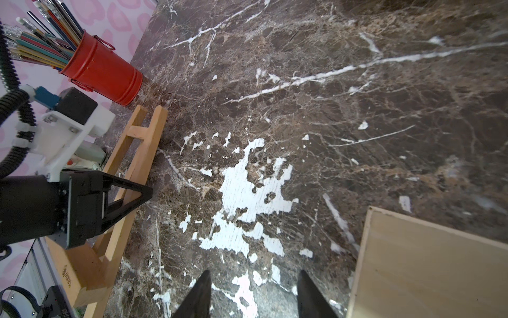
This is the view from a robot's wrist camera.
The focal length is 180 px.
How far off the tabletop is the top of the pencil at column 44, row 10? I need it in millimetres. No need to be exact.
167mm
